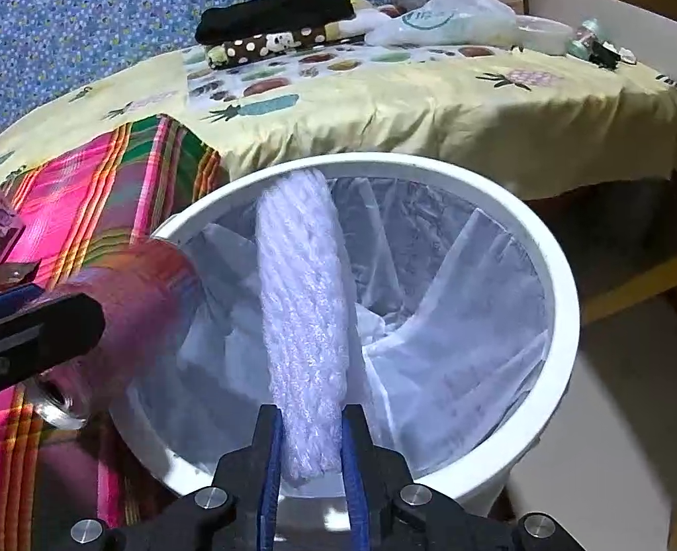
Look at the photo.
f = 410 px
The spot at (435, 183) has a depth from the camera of 10.3 in.
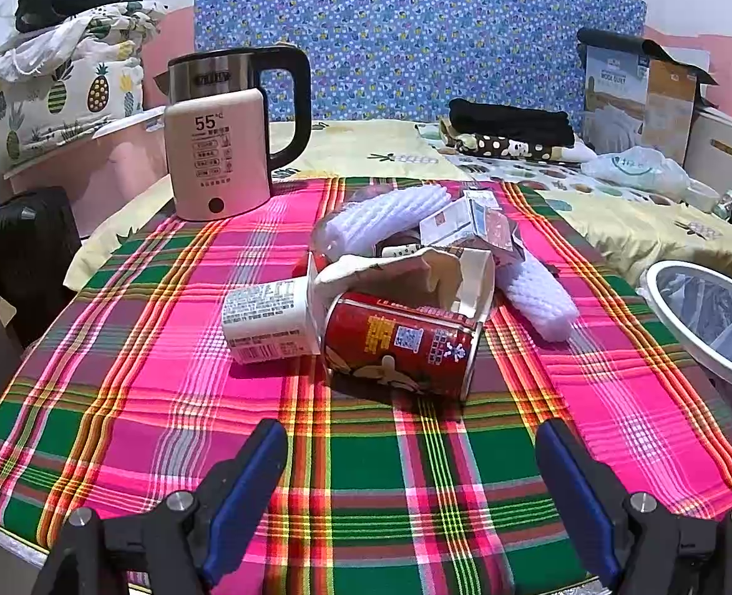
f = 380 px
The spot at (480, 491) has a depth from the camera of 6.6 in.
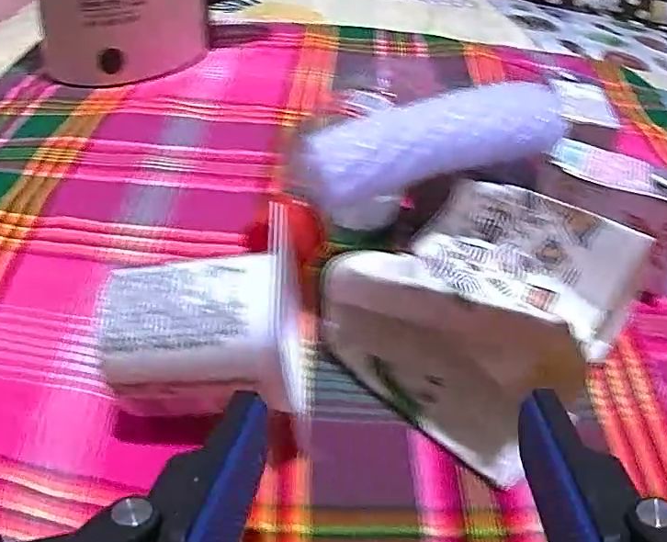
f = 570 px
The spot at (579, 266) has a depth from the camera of 8.2 in.
